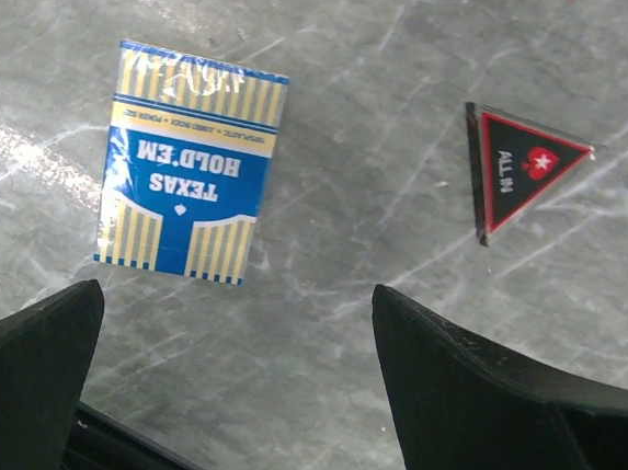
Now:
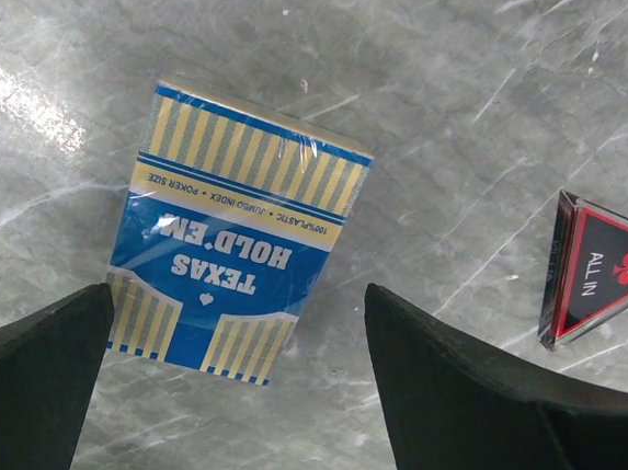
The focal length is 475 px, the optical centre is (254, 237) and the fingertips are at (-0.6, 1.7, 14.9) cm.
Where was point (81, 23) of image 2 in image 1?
[72, 1]
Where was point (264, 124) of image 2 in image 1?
[201, 60]
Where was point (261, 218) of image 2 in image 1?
[212, 135]
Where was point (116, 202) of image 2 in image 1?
[106, 139]
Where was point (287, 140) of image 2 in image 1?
[220, 71]
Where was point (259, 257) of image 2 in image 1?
[216, 168]
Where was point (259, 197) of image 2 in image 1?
[207, 119]
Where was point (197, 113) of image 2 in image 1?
[152, 58]
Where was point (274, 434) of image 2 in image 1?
[260, 349]
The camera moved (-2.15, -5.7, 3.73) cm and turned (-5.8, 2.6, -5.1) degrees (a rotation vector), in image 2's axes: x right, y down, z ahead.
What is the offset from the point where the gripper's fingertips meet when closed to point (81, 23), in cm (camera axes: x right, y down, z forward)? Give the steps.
In image 1: (72, 1)
Lens distortion: small
With the camera's turn undone = (72, 1) rotated by (5.8, -2.6, 5.1) degrees = (61, -85)
Disparity in y = -85 - 23 = -108 px
Pixels from centre = -85 - 237 = -322 px
Depth = (focal length * move down - pixels from centre * move ahead) / disparity = (475 * (-5.7) - (-322) * 3.73) / (-108) = (-2707.5 - (-1201.06)) / (-108) = -1506.44 / (-108) = 13.9 cm
Right of the camera = (x - centre x) * depth / focal length = (81 - 254) * 13.9 / 475 = -5.1 cm
Down from the camera = (y - centre y) * depth / focal length = (23 - 237) * 13.9 / 475 = -6.3 cm
From the fingertips = (right, down, depth) - fingertips = (-5.1, -6.3, 13.9) - (-0.6, 1.7, 14.9) = (-4.5, -8.0, -1.0) cm
Between the fingers? no
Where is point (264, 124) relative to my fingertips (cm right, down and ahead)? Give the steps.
In image 1: (201, 60)
Lens distortion: small
With the camera's turn undone = (201, 60) rotated by (5.8, -2.6, 5.1) degrees = (195, -4)
Disparity in y = -4 - 124 = -128 px
Pixels from centre = -4 - 237 = -241 px
Depth = (focal length * move down - pixels from centre * move ahead) / disparity = (475 * (-5.7) - (-241) * 3.73) / (-128) = (-2707.5 - (-898.93)) / (-128) = -1808.57 / (-128) = 14.1 cm
Right of the camera = (x - centre x) * depth / focal length = (264 - 254) * 14.1 / 475 = 0.3 cm
Down from the camera = (y - centre y) * depth / focal length = (124 - 237) * 14.1 / 475 = -3.4 cm
From the fingertips = (right, down, depth) - fingertips = (0.3, -3.4, 14.1) - (-0.6, 1.7, 14.9) = (0.9, -5.1, -0.8) cm
Between the fingers? no
